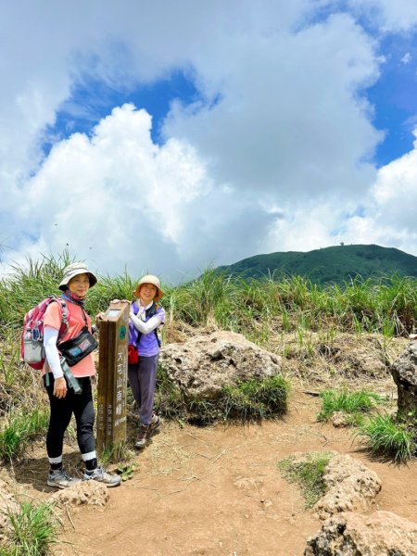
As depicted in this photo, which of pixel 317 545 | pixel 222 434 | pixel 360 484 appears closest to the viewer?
pixel 317 545

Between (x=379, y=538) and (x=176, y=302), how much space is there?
6.17 meters

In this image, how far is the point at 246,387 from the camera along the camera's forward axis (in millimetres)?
5508

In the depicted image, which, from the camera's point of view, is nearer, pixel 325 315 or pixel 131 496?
pixel 131 496

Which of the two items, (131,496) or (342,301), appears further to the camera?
(342,301)

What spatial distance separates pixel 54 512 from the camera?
3398mm

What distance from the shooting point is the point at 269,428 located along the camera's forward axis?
5.39 meters

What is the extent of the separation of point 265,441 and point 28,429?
2.63 meters

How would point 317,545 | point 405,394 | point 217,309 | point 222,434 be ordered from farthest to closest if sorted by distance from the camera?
point 217,309, point 222,434, point 405,394, point 317,545

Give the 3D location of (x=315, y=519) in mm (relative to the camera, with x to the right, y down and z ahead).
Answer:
(815, 1838, 3410)

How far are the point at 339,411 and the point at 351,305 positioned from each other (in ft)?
12.1

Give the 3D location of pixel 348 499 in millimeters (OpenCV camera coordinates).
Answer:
(1071, 1686, 3416)

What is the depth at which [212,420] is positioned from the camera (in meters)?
5.51

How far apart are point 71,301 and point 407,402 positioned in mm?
3428

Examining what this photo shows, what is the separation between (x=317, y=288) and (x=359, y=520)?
7.23 meters

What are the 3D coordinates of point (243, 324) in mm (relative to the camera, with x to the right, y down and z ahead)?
(643, 865, 8281)

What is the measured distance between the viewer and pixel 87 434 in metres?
4.11

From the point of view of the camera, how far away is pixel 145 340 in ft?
16.0

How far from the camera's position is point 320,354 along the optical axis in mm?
7438

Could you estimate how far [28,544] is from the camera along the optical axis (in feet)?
9.53

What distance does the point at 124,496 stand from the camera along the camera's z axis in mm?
4016

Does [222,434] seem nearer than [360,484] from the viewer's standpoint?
No

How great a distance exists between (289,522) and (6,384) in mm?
3990
